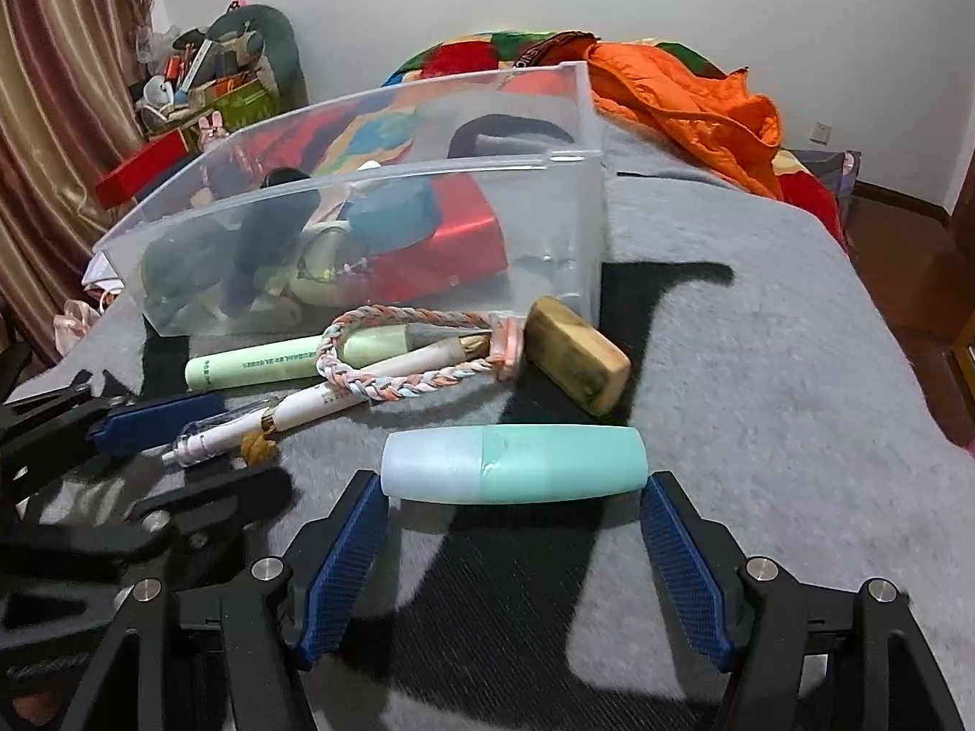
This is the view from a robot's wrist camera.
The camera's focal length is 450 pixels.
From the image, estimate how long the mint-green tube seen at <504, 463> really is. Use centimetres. about 7.0 centimetres
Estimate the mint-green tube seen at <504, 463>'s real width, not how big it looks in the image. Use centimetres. about 2.1 centimetres
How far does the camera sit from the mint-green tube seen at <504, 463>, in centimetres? about 11.1 centimetres
